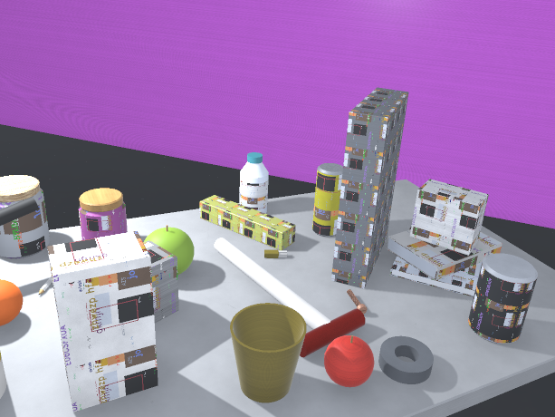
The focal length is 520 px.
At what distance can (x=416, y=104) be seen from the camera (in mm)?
2764

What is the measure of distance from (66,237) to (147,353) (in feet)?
1.372

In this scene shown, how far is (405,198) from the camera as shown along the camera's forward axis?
1.164 meters

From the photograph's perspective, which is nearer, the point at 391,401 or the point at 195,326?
the point at 391,401

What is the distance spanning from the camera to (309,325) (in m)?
0.737

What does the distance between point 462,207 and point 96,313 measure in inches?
23.11

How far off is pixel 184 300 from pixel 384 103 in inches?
16.78

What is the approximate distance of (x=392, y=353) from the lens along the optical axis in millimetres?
672

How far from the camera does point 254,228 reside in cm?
95.2

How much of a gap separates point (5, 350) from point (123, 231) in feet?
0.872

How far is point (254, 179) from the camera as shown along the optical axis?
1.012 m

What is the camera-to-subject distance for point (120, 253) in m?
0.560

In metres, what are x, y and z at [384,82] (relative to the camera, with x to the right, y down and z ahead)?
(0.586, -0.688, 2.781)

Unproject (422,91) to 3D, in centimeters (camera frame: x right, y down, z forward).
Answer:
(78.2, -63.3, 272.6)

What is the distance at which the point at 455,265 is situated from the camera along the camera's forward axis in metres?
0.858

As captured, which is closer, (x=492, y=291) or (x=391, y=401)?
(x=391, y=401)
